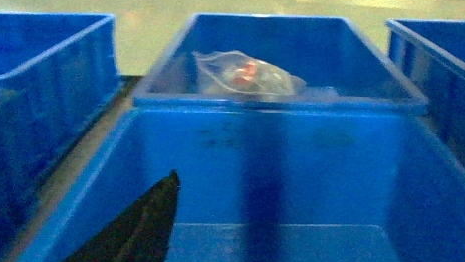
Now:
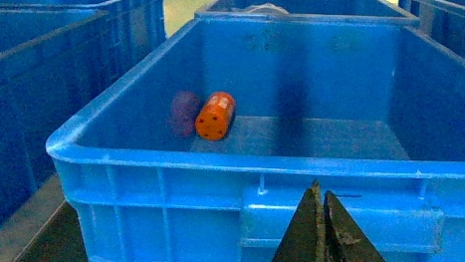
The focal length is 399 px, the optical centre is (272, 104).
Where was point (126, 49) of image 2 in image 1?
[58, 114]
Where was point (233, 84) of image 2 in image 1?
[186, 186]
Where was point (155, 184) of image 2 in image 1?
out of view
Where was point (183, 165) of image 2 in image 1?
out of view
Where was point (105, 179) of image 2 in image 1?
out of view
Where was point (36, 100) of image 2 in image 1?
out of view
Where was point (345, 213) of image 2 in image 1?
on the gripper
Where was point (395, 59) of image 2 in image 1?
[397, 156]
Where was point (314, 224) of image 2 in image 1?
on the gripper
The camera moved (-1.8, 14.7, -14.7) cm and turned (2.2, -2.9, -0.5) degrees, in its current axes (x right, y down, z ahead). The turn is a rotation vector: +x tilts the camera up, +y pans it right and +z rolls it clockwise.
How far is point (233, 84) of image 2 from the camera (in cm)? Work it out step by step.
In image 1: (186, 186)
Lens distortion: small
With the camera's turn undone = (186, 186) rotated by (-2.2, 2.9, 0.5) degrees = (206, 201)
Disparity in y = 201 - 84 = 117 px
Pixels from centre = 201 - 104 = 97 px
Depth = (focal length * move down - pixels from centre * move ahead) / disparity = (399 * 14.7 - 97 * (-14.7)) / 117 = (5865.3 - (-1425.9)) / 117 = 7291.2 / 117 = 62.3 cm
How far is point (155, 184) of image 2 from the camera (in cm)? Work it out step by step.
In image 1: out of view, so can't triangulate
Depth: about 21.0 cm
